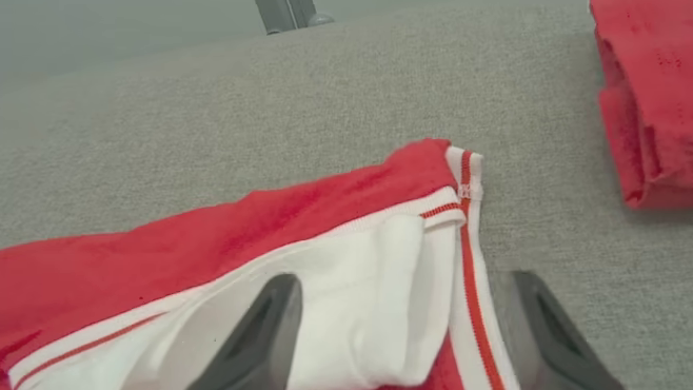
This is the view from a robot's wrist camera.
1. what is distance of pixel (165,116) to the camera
I'd say 29.8 cm.
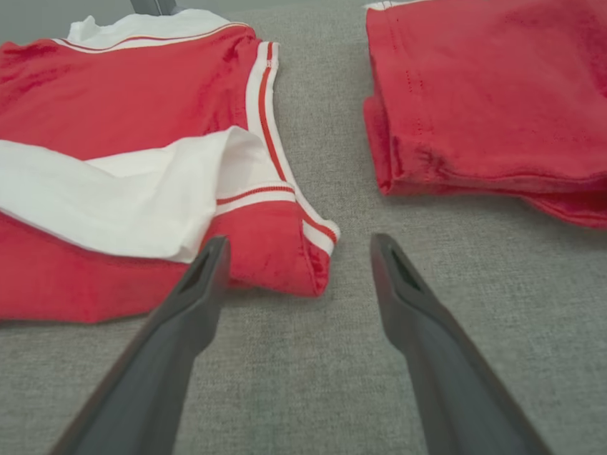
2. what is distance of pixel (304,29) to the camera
I'd say 25.1 cm.
